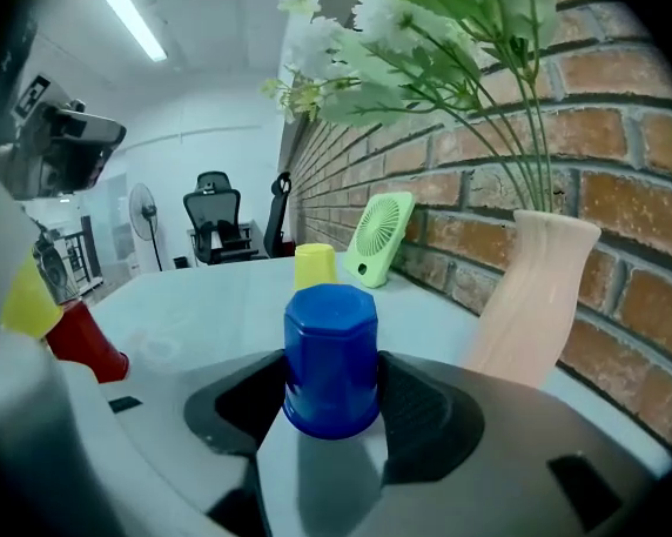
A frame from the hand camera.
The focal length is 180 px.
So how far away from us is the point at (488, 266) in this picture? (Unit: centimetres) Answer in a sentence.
From the lens, the point at (488, 266) is about 16.7 centimetres away.

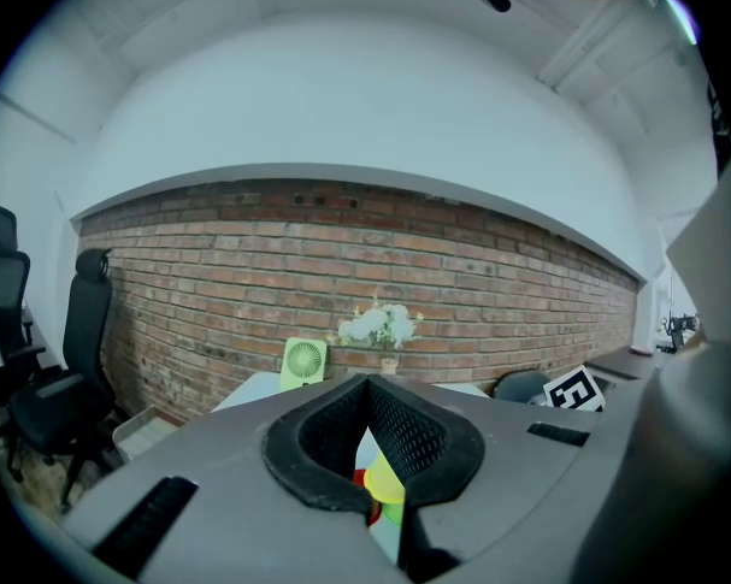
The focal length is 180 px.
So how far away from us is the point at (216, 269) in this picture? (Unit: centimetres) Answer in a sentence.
From the lens, the point at (216, 269) is about 56.0 centimetres away.

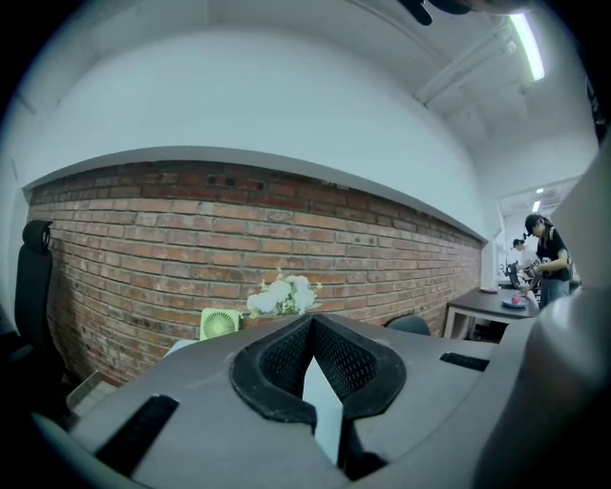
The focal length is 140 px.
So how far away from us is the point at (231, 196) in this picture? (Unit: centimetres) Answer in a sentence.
From the lens, the point at (231, 196) is about 49.5 centimetres away.

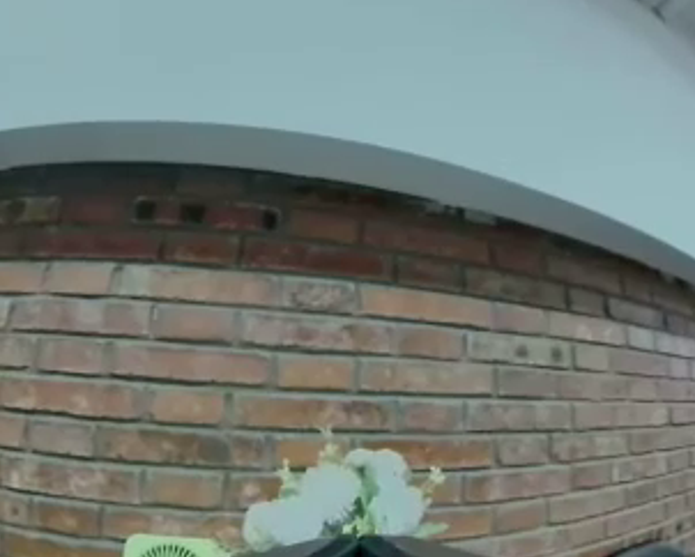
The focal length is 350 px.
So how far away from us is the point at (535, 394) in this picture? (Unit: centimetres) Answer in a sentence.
From the lens, the point at (535, 394) is about 54.6 centimetres away.

